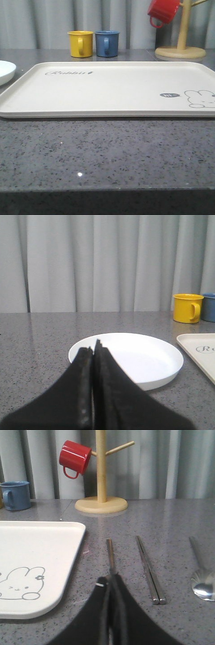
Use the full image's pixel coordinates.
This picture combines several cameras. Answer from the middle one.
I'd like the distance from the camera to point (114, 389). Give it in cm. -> 7.8
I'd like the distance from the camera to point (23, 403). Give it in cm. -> 27.5
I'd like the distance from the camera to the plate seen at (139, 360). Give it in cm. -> 39.4
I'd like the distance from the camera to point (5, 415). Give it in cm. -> 25.5
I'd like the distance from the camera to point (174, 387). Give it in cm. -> 31.6
